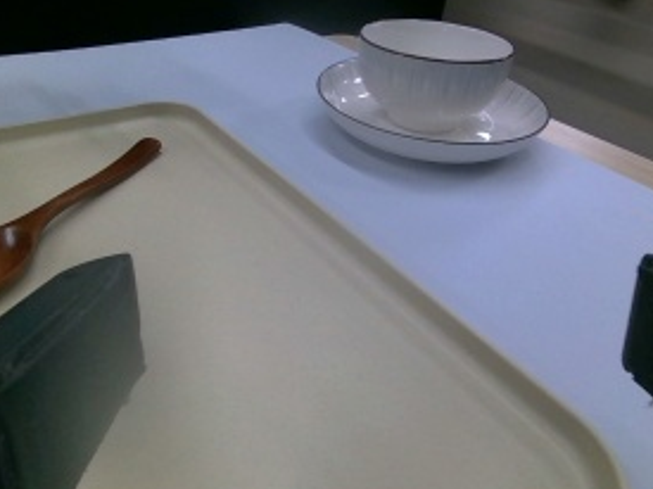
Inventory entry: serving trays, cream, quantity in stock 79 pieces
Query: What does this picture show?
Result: It shows a cream tray with a brown spoon on it and a white cup-like vessel on a saucer, all on a pale table, with dark gripper fingers at the edges.
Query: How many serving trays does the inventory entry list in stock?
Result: The entry lists 79 pieces in stock.
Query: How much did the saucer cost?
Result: I can't tell the saucer's price from the photo.
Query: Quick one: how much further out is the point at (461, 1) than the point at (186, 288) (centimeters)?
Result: 132.6 centimeters.
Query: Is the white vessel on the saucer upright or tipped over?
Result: It is upright.
